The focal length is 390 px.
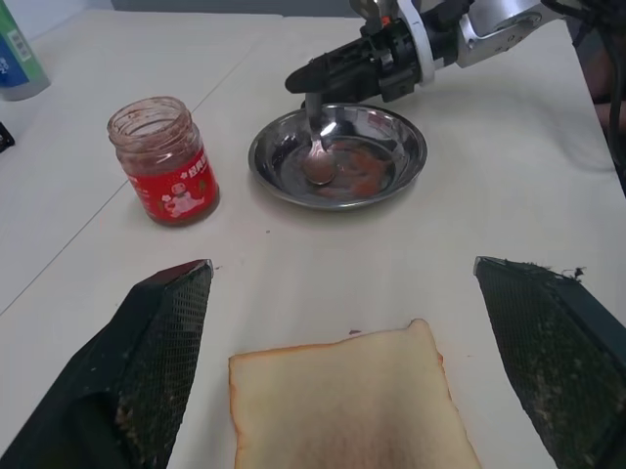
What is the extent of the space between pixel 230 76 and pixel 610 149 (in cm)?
39.6

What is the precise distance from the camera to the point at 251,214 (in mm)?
298

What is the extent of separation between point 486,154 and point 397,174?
0.281 feet

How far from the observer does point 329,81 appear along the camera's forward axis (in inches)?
12.54

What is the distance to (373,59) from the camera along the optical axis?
0.313m

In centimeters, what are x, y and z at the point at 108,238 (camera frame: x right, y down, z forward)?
(-15.5, 0.2, 29.2)

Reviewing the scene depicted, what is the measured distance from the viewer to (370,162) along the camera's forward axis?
1.069 ft

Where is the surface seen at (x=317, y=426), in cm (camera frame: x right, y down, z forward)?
(0.2, 8.9, 17.9)

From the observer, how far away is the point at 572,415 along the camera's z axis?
6.5cm

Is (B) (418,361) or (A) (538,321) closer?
(A) (538,321)

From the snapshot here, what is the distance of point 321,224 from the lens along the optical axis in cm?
28.4

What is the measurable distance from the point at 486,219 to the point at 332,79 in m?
0.166

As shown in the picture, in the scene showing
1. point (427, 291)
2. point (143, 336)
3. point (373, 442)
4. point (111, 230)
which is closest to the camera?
point (143, 336)

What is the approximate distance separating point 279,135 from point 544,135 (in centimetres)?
23.5

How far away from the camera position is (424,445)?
0.558ft

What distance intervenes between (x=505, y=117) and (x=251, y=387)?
329 millimetres

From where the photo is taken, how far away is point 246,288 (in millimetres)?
250

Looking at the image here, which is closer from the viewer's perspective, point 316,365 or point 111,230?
point 316,365

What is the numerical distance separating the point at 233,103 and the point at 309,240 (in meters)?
0.223

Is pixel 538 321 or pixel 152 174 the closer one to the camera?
pixel 538 321

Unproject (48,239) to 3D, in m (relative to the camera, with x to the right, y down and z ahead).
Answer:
(-0.204, 0.003, 0.296)

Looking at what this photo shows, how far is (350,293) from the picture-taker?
24.1cm

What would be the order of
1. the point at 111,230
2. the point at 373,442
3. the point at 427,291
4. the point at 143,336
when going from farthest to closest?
the point at 111,230
the point at 427,291
the point at 373,442
the point at 143,336
